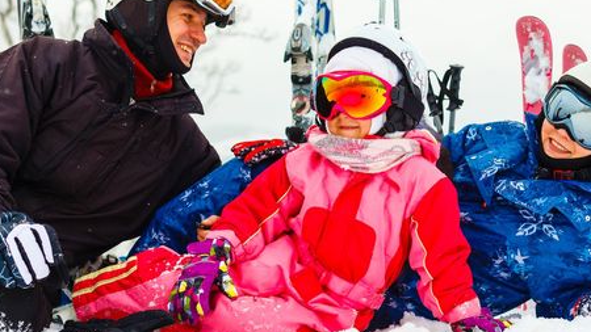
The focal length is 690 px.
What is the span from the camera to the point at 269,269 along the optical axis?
224 cm

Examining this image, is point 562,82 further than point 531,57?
No

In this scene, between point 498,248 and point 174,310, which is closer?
point 174,310

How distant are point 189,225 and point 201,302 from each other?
0.64 metres

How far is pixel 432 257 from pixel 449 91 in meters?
1.57

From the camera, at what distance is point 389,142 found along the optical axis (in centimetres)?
224

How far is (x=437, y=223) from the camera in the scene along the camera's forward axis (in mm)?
2176

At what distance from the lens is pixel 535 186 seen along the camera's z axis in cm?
240

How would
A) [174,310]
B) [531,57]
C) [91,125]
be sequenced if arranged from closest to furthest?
[174,310] → [91,125] → [531,57]

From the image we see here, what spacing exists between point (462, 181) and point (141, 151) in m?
1.21

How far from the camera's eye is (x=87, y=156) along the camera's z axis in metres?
2.44

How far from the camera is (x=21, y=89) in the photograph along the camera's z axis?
226cm

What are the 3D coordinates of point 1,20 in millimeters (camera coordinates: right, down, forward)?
(-5035, -2500, 11647)

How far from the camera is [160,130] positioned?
8.66ft

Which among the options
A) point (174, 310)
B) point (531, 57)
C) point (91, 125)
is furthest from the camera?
point (531, 57)

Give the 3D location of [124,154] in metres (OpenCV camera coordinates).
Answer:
(-0.63, -0.04, 2.52)

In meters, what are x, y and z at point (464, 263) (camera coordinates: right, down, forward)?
(0.53, 0.30, 2.18)

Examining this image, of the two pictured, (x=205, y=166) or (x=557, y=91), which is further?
(x=205, y=166)

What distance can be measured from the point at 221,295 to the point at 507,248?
1030 mm

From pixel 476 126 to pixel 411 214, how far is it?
0.67 m

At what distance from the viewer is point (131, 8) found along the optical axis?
2.56m

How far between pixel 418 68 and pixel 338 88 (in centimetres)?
32

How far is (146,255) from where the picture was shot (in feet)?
7.44
